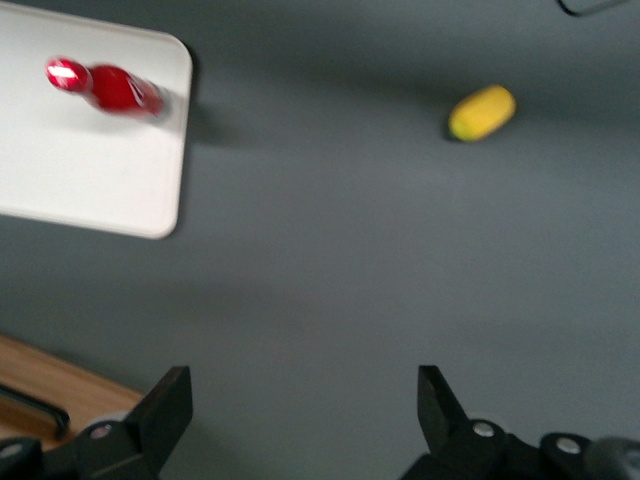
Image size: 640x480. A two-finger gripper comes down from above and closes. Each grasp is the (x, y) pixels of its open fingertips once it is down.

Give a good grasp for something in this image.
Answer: [[465, 92], [490, 136]]

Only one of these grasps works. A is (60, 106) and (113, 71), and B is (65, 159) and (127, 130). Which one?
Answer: A

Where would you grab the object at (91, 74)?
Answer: [[77, 121], [100, 46]]

